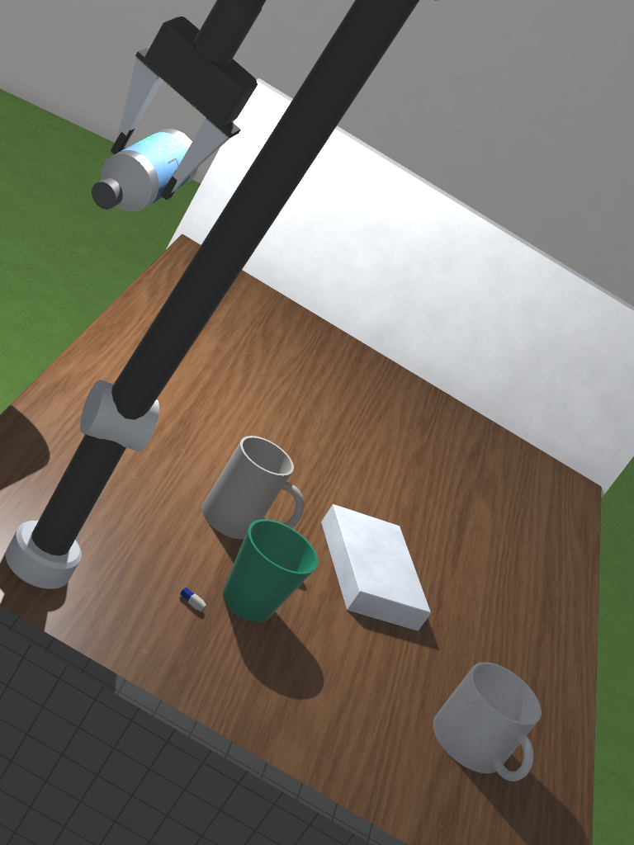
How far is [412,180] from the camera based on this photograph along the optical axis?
2.16 meters

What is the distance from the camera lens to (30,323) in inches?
125.63

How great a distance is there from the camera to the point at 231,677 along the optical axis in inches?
56.42

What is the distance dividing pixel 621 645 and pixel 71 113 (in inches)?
87.88

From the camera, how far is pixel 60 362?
5.769 ft

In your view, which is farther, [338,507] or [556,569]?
[556,569]

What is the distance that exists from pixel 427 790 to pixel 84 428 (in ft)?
1.66

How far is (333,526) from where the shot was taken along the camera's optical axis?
173.1 centimetres

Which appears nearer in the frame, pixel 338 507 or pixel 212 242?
pixel 212 242

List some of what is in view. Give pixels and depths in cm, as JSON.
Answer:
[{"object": "plug", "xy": [193, 599], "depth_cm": 148.9}, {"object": "cup", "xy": [262, 578], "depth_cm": 148.9}]

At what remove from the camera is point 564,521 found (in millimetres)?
2124

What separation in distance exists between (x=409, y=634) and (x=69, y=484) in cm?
49.7

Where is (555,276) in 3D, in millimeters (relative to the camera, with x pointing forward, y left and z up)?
(2178, -363, 222)

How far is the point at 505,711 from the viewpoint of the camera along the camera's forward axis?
1.57 meters

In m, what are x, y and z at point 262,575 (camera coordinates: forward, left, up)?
(1.487, 0.056, -0.159)

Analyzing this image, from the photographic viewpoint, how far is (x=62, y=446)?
5.293 ft

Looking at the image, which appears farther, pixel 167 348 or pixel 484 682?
pixel 484 682

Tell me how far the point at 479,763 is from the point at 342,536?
32.9cm
